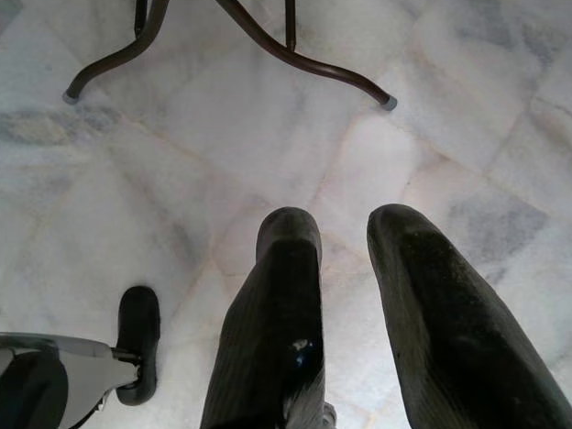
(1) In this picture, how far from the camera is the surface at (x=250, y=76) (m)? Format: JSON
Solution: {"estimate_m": 0.736}
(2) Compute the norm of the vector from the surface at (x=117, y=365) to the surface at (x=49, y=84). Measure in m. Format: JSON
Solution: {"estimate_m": 0.571}
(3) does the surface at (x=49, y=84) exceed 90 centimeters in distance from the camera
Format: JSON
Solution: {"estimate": false}
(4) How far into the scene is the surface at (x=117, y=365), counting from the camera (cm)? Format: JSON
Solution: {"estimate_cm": 48.1}
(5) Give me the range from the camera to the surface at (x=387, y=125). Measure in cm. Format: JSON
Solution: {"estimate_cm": 72.2}
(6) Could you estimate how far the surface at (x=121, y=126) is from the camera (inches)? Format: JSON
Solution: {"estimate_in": 28.0}
